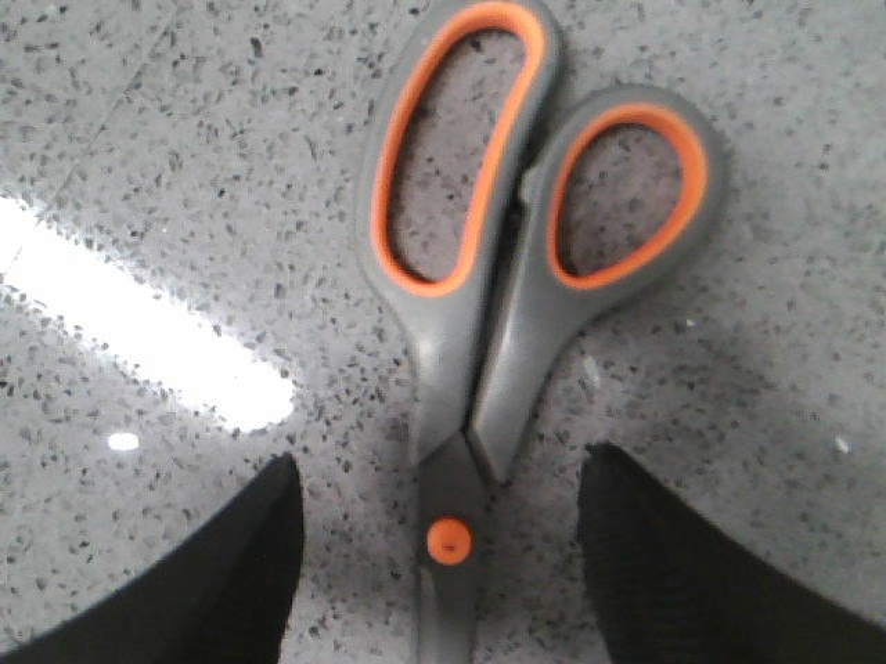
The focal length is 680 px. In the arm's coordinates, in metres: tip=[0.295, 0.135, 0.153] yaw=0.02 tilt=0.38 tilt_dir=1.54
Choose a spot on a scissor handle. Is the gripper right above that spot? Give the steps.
Scissor handle: pixel (440, 311)
Spot straight below the gripper: (447, 463)
Error right in the image ≈ 0.000 m
Error up in the image ≈ 0.033 m
Image right, in the arm's axes = (cos(yaw), sin(yaw)) = (cos(0.02), sin(0.02)) = (1.000, 0.020)
Image up, in the arm's axes = (-sin(yaw), cos(yaw)) = (-0.020, 1.000)
Move = error right * image right + error up * image up = 0.000 * (1.000, 0.020) + 0.033 * (-0.020, 1.000) = (-0.001, 0.033) m
Target = tip + move = (0.295, 0.135) + (-0.001, 0.033) = (0.294, 0.168) m
Distance to move = sqrt((-0.001)^2 + 0.033^2) = 0.033 m
Lined up (within 0.02 m)? 0.033 >= 0.02, so no
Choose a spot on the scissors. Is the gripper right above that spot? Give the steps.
Scissors: pixel (478, 388)
Spot straight below the gripper: (447, 463)
Error right in the image ≈ 0.007 m
Error up in the image ≈ 0.016 m
Image right, in the arm's axes = (cos(yaw), sin(yaw)) = (cos(0.02), sin(0.02)) = (1.000, 0.020)
Image up, in the arm's axes = (-sin(yaw), cos(yaw)) = (-0.020, 1.000)
Move = error right * image right + error up * image up = 0.007 * (1.000, 0.020) + 0.016 * (-0.020, 1.000) = (0.007, 0.016) m
Target = tip + move = (0.295, 0.135) + (0.007, 0.016) = (0.302, 0.151) m
Distance to move = sqrt(0.007^2 + 0.016^2) = 0.017 m
Lined up (within 0.02 m)? 0.017 < 0.02, so yes
